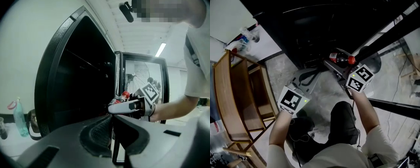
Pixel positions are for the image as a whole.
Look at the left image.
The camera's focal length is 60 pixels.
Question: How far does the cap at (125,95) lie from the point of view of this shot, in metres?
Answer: 0.198

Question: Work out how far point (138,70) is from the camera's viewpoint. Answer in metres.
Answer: 0.385

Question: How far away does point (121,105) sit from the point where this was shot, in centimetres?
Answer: 13.3

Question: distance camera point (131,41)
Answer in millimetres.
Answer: 2061

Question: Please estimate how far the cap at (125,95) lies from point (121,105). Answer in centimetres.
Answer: 7.6

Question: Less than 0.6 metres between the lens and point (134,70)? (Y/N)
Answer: Y

